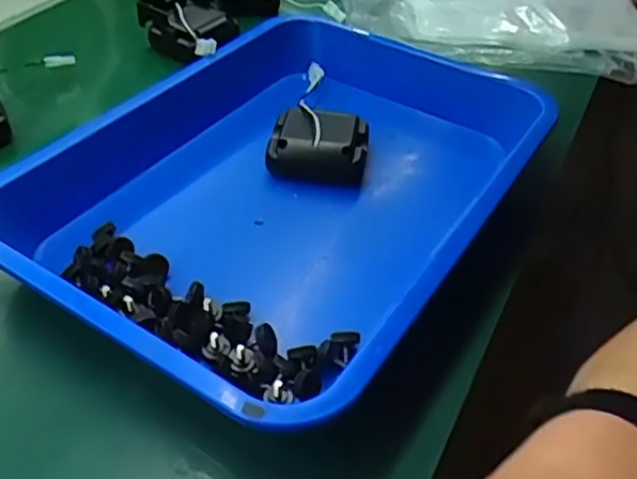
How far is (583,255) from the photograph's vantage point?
97.3 cm

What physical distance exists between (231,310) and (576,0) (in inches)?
22.55

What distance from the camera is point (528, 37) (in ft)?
2.180

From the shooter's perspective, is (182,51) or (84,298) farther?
(182,51)

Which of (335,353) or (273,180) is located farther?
(273,180)

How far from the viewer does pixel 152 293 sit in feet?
1.229

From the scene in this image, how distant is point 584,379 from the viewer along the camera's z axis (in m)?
0.309

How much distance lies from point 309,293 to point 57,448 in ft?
0.536

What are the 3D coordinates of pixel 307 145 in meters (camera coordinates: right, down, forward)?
(-0.008, -0.066, 0.456)

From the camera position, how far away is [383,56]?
559mm

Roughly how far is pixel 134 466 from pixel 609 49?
0.594 m

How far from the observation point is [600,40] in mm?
646

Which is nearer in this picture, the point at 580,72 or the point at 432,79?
the point at 432,79

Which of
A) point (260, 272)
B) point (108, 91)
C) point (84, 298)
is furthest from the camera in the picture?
point (108, 91)

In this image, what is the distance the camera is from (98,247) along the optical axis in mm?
400

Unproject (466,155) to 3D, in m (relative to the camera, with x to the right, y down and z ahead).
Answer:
(0.118, -0.067, 0.510)

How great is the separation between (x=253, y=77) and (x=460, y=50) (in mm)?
219

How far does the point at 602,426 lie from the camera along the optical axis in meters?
0.231

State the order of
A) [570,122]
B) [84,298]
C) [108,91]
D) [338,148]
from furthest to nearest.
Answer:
[108,91], [570,122], [338,148], [84,298]

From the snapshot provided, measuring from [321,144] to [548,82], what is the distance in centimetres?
32.4

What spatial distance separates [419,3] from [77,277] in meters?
0.497

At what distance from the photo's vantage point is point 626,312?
3.476 ft

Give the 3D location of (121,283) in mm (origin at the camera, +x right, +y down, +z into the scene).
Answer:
(-116, 26, 378)
